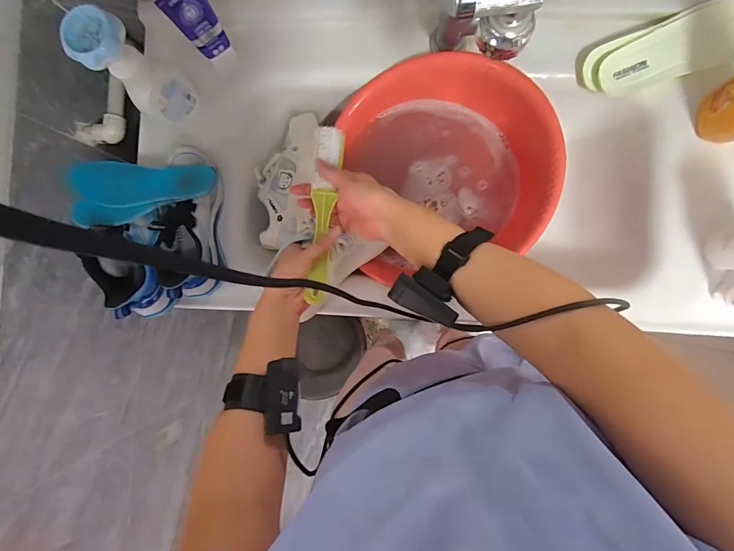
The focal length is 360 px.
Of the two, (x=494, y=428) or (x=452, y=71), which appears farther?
(x=452, y=71)

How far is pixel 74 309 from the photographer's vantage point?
69.2cm

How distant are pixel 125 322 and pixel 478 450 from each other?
33.52 inches

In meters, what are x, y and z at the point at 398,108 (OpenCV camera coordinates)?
(0.055, -0.288, 0.605)

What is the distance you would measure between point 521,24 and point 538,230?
25.8cm

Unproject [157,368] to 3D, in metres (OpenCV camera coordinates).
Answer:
(-0.550, 0.242, 0.946)

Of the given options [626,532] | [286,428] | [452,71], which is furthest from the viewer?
[452,71]

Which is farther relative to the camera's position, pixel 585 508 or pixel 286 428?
pixel 286 428

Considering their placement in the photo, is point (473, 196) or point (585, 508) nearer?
point (585, 508)

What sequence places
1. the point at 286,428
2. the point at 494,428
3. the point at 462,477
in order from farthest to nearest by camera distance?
the point at 286,428 > the point at 494,428 > the point at 462,477

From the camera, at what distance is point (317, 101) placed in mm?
651

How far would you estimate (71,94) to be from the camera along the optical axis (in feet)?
2.112

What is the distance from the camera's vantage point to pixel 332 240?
17.27 inches

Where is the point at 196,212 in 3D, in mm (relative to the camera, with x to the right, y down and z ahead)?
(-240, -89, 501)

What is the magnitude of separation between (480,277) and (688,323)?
0.446m

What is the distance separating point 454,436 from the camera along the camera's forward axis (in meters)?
0.286

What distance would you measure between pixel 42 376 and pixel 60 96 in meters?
0.491

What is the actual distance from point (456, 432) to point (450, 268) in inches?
5.75

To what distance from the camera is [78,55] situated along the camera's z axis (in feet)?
1.369

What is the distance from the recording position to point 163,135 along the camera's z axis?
0.589 meters

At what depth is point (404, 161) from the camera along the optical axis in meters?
0.624

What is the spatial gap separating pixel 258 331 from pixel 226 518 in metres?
0.173

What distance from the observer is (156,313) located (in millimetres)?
548
